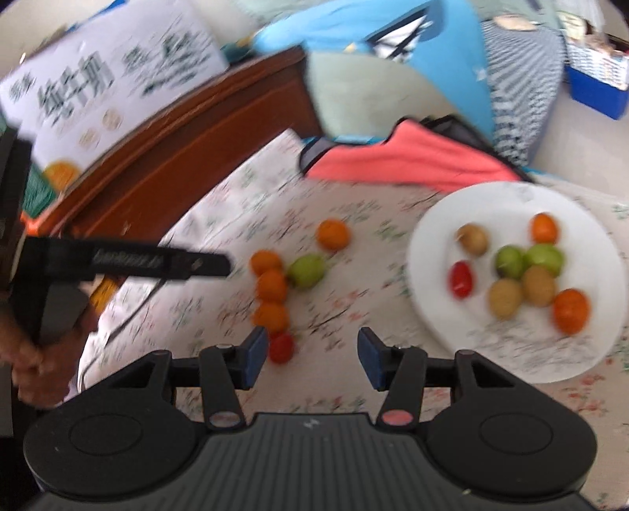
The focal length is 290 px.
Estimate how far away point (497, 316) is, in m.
0.172
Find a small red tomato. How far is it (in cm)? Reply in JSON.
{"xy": [459, 277], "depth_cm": 19.5}
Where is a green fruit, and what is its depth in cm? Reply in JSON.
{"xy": [306, 270], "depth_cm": 25.4}
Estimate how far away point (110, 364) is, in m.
0.294
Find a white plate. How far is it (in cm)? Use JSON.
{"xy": [525, 344], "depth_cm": 15.4}
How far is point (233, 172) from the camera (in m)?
0.419
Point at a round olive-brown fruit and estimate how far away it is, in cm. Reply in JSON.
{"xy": [505, 291], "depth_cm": 16.6}
